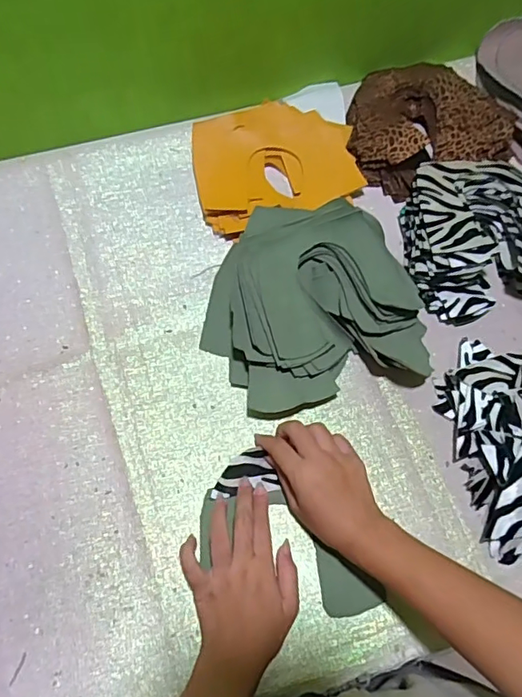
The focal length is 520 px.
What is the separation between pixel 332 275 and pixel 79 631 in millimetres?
394

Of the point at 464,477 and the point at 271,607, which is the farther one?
the point at 464,477

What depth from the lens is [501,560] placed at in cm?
46.8

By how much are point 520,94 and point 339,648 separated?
620 millimetres

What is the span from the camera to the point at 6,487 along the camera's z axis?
0.48 metres

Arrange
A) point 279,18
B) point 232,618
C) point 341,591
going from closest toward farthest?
point 232,618
point 341,591
point 279,18

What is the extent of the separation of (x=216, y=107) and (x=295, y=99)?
0.321 feet

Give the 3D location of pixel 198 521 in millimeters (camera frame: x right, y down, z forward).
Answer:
(-57, 156, 471)

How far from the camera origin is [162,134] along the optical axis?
2.054 ft

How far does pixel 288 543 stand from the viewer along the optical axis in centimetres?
46.3

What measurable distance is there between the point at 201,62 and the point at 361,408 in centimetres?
42.7

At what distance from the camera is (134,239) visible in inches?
23.07

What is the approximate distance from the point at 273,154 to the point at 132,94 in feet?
0.58

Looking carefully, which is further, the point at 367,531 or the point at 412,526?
the point at 412,526

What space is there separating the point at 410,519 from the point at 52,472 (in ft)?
1.09

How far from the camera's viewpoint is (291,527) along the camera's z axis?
0.47 m

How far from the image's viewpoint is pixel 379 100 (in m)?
0.63

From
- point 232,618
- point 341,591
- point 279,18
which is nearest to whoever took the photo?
point 232,618

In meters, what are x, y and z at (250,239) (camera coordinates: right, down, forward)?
(-0.010, -0.106, 0.512)

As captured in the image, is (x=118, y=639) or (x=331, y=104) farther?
(x=331, y=104)

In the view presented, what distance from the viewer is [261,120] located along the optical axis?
615 mm

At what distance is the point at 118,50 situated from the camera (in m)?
0.56

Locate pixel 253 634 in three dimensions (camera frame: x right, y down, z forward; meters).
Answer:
(-0.006, 0.221, 0.403)
